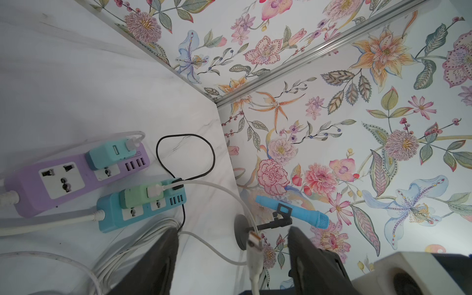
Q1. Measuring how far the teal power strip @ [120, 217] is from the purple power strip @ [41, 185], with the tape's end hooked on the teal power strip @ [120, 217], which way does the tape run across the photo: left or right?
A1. left

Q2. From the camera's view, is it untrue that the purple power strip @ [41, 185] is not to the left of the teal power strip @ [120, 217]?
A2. yes

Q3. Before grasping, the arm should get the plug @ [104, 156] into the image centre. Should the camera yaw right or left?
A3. left

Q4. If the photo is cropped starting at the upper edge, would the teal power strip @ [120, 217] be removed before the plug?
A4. no

